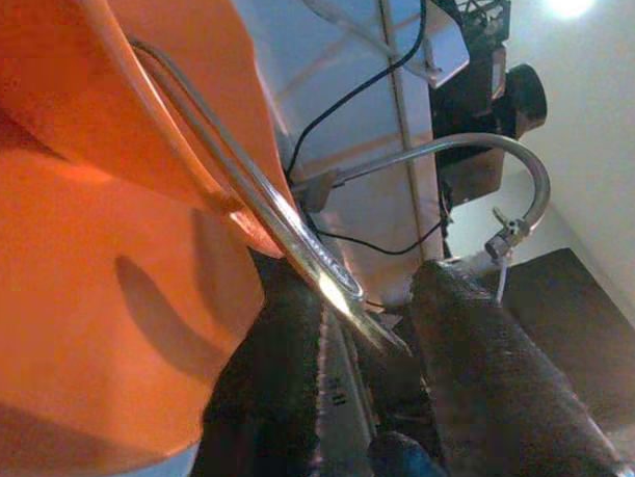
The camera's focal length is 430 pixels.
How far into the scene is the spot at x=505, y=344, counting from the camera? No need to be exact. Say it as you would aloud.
Seven centimetres
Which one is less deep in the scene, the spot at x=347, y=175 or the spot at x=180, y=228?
The spot at x=180, y=228
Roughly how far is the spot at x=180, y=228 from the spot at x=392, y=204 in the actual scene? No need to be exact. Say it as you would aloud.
Fifty-eight centimetres
